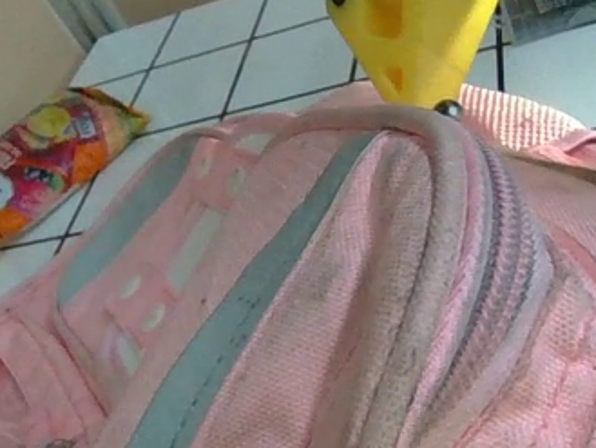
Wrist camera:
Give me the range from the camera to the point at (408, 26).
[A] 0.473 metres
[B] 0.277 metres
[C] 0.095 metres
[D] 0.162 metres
D
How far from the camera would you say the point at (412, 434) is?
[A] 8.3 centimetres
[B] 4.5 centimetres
A
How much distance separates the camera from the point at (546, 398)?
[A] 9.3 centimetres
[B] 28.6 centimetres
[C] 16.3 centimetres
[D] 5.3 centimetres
A
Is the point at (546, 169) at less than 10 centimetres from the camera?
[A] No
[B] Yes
A
